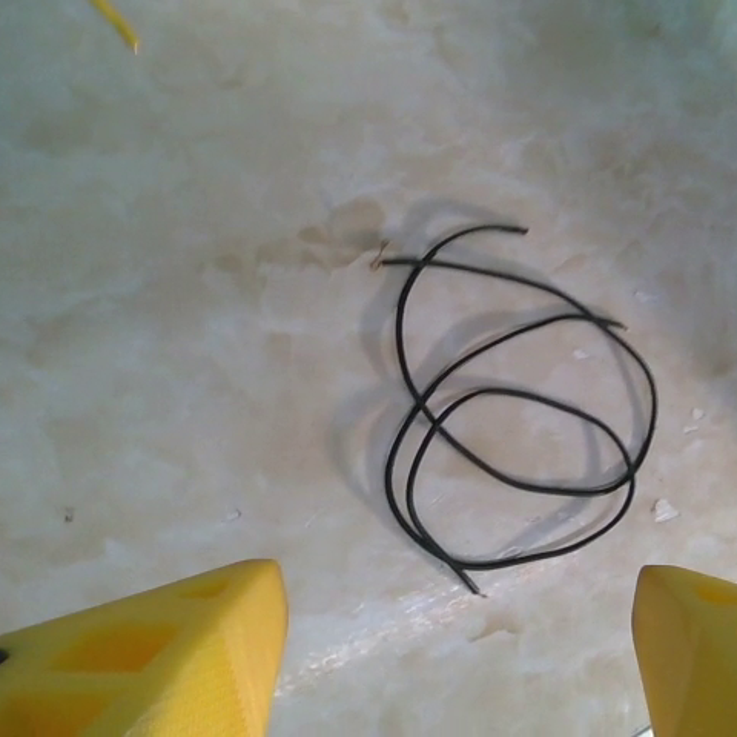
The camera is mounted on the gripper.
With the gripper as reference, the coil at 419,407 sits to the left.
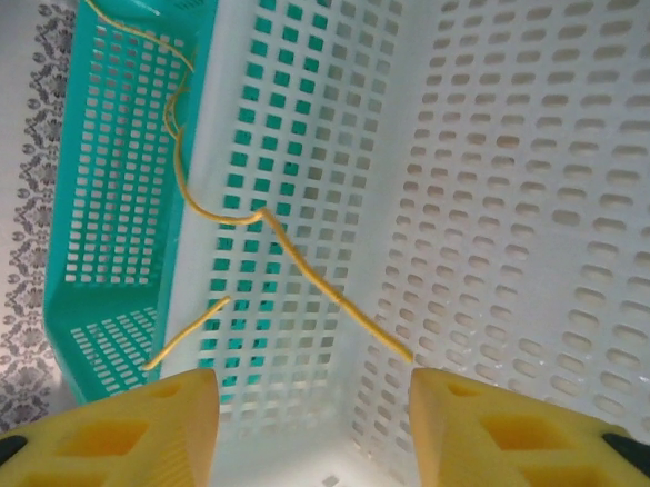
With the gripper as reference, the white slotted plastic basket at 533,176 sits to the right.
